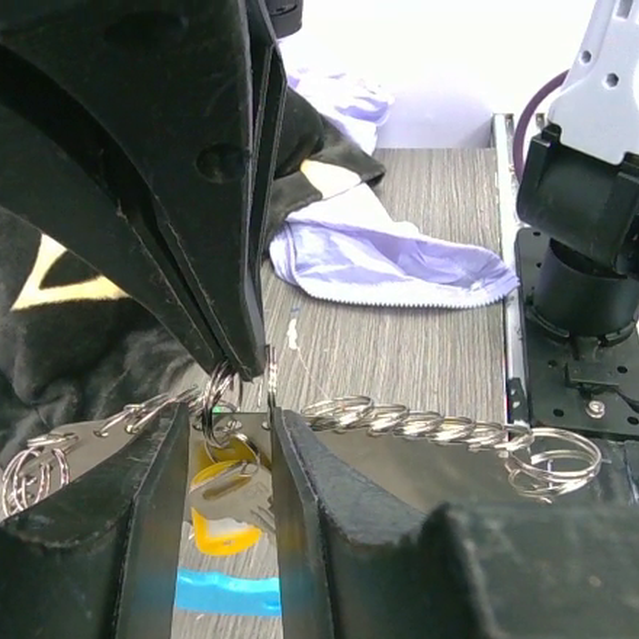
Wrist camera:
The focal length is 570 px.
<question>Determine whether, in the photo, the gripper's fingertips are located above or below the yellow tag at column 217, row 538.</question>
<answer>above</answer>
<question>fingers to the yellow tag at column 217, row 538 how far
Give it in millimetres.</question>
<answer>48 millimetres</answer>
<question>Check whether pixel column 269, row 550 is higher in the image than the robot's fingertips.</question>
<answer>no</answer>
